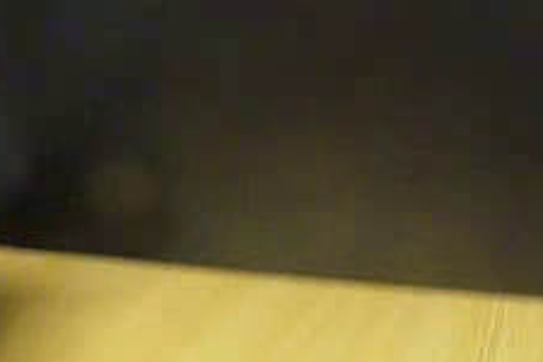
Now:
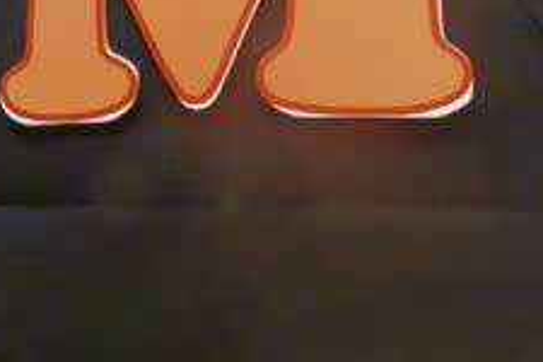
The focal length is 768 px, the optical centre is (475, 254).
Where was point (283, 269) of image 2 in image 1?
[459, 1]
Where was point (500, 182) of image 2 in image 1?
out of view
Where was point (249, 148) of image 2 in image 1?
out of view
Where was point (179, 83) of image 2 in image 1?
out of view
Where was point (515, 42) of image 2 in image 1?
out of view
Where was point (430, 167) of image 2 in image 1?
out of view
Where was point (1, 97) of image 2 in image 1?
out of view
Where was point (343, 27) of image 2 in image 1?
out of view
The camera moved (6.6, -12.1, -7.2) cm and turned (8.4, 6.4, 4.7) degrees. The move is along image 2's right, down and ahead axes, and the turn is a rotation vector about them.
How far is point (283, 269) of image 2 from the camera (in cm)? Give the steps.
Match in image 1: (459, 1)
Lens distortion: too large to triangulate
Depth ≈ 54.8 cm
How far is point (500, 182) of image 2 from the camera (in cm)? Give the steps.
Match in image 1: out of view, so can't triangulate
Depth ≈ 53.2 cm
